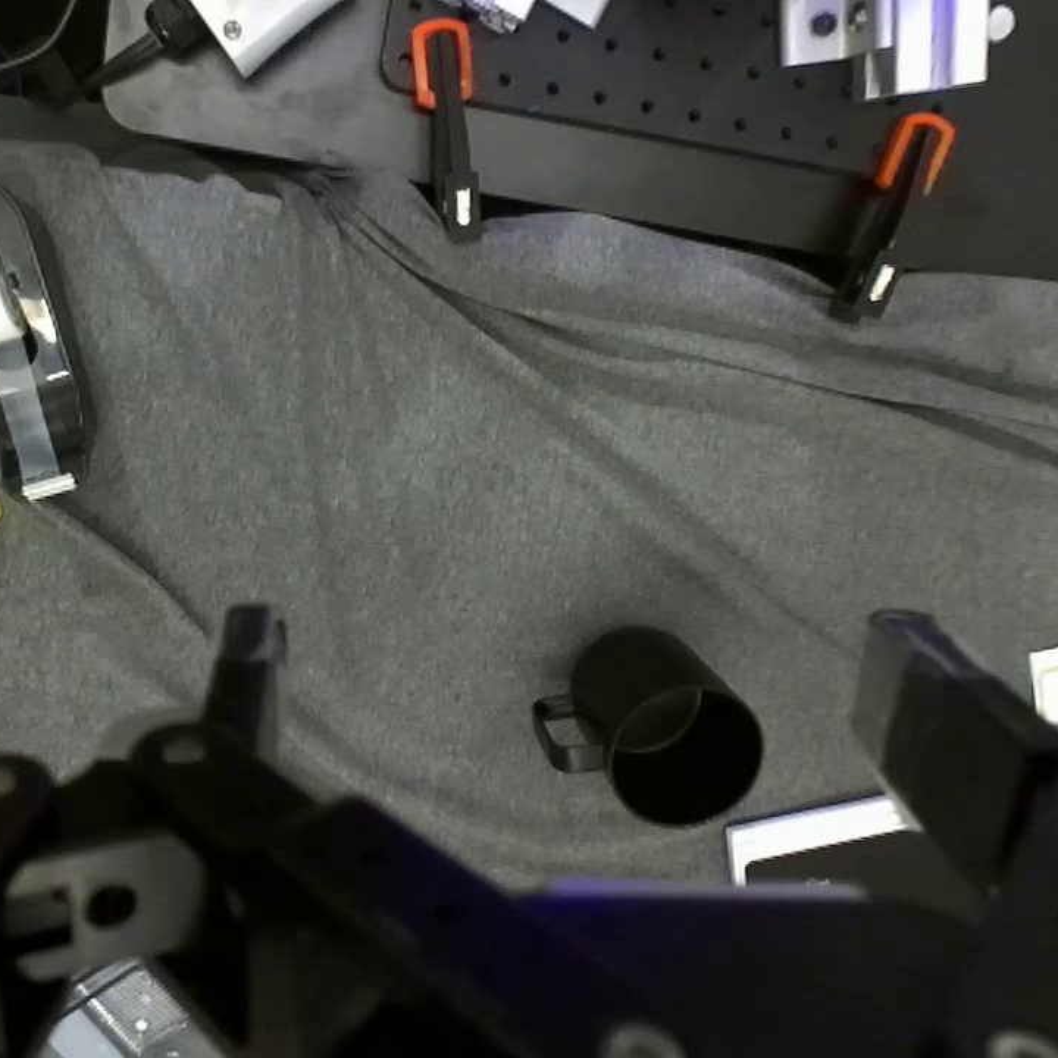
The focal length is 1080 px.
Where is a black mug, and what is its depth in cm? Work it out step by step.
Pixel: (669, 729)
Opposite edges: (575, 661), (724, 810)
Size in the image = √((724 - 575)² + (810 - 661)²) = 211 px
Actual size ≈ 11.6 cm
Depth = focal length × actual size / size in the image = 1080 × 11.6 / 211 = 59.4 cm
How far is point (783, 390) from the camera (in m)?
0.603
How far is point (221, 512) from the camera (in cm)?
61.7
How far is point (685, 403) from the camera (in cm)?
60.5
